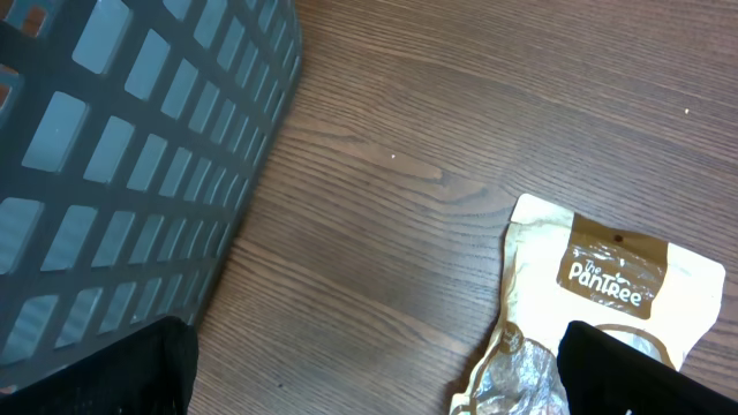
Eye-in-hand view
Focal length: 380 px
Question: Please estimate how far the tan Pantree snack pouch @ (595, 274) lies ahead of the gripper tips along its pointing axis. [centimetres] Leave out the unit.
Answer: 15

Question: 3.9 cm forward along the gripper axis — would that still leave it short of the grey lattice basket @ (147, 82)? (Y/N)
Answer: Y.

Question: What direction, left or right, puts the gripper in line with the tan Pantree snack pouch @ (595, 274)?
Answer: right

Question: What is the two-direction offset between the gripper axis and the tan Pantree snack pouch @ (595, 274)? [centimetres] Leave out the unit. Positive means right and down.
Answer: 17, 9

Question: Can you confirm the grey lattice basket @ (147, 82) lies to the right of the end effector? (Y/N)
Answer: N.

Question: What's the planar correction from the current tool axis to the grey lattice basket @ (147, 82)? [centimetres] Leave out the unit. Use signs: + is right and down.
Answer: -9, -5

